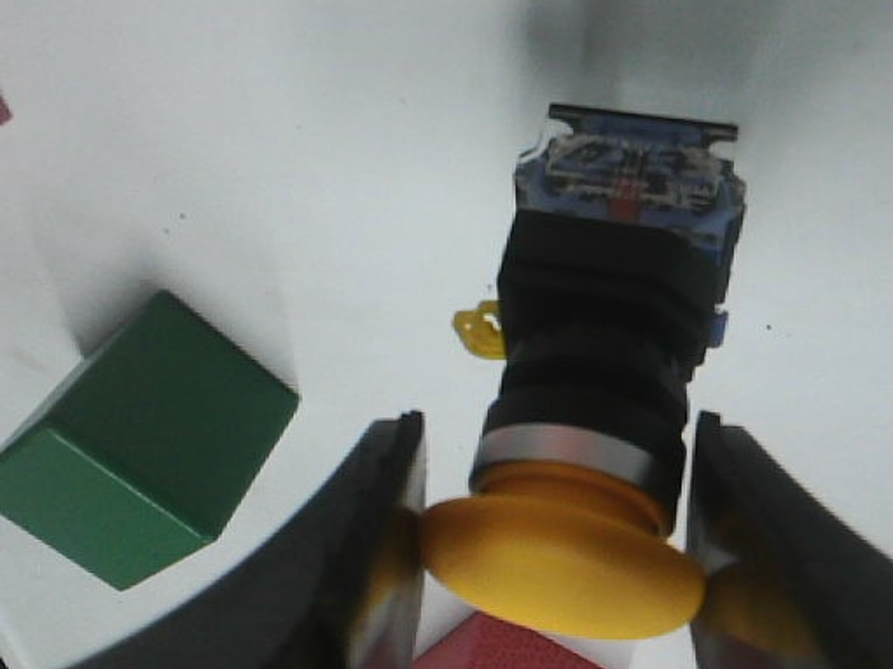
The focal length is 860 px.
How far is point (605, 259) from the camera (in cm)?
11.5
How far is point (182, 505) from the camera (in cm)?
19.9
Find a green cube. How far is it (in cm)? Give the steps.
Position in the image: (137, 460)
Edges: (63, 385), (229, 518)
Size in pixels = sqrt((229 - 63)**2 + (518 - 385)**2) = 213 px
True size ~ 4.8 cm
Distance from the camera = focal length * true size / size in pixels = 860 * 4.8 / 213 = 19.4 cm
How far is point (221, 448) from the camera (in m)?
0.211
